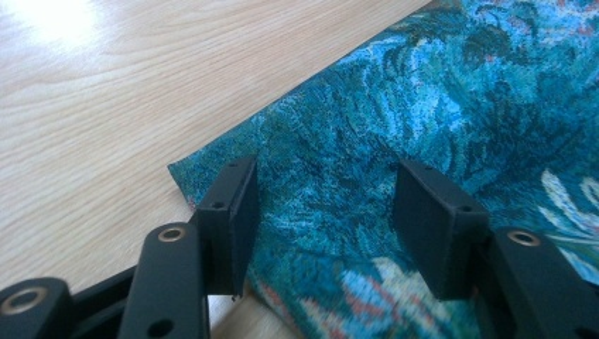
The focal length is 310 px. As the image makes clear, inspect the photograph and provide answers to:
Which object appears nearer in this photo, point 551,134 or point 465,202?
point 465,202

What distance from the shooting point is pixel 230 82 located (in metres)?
0.145

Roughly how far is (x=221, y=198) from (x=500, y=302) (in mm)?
64

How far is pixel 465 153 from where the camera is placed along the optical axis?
0.106m

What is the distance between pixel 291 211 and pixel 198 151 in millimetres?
37

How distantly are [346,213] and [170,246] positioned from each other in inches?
2.09

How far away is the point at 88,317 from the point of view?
0.061 metres

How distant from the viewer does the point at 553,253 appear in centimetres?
5.9

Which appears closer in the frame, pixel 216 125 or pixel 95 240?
pixel 95 240

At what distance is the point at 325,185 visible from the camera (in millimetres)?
100

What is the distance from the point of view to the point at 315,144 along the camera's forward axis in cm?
10.2

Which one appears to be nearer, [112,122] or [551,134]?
[551,134]

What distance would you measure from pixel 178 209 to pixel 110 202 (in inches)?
1.08

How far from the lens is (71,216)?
0.107 meters

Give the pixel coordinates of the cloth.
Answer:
(424,91)

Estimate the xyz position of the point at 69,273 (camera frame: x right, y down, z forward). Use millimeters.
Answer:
(-74, 34, 98)

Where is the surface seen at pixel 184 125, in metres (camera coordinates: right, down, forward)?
(-0.049, -0.019, 0.131)

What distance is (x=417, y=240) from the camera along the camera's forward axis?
0.274 ft
